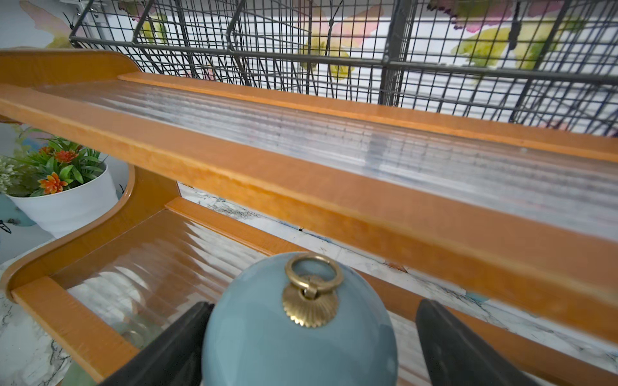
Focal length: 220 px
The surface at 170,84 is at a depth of 17 cm.
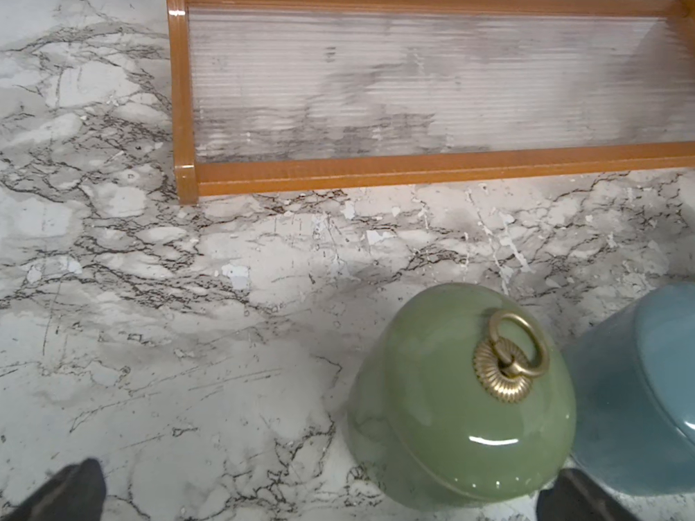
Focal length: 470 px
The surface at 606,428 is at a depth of 22 cm.
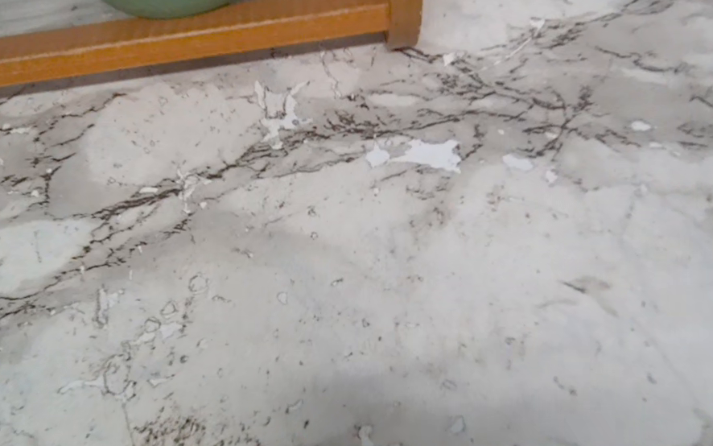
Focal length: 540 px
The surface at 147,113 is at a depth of 20 cm.
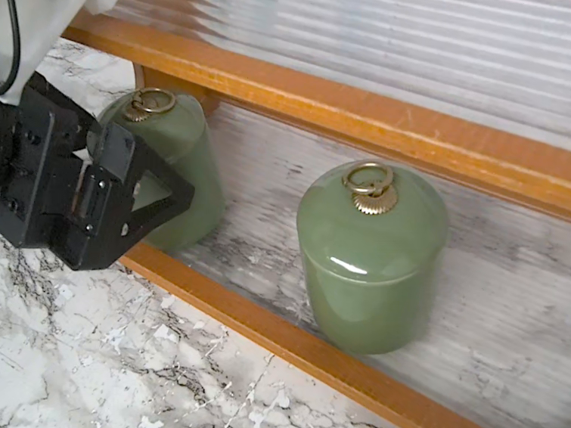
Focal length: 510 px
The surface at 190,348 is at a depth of 32 cm.
